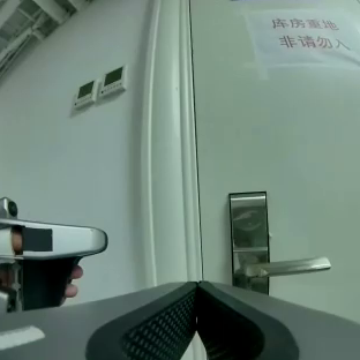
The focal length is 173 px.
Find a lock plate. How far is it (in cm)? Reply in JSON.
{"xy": [248, 223], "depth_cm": 30.4}
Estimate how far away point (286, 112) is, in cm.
29.7
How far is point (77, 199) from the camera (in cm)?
42.3
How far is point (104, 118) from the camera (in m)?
0.41
